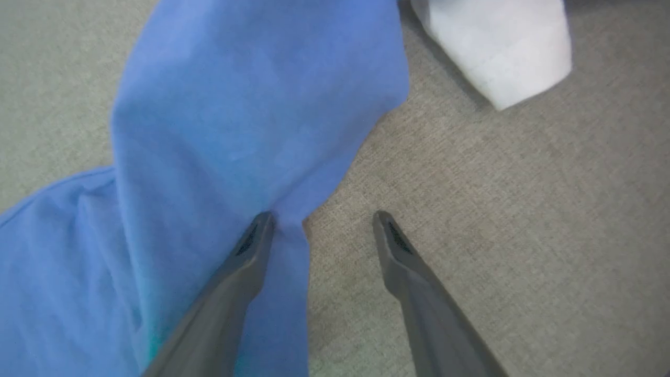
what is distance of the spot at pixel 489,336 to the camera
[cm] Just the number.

9.7

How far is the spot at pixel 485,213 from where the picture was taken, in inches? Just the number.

4.2

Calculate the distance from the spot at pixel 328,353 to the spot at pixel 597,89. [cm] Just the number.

17.0

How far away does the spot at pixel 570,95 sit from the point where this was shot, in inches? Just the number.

4.6

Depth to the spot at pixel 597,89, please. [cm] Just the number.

11.7

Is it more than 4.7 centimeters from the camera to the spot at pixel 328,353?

yes

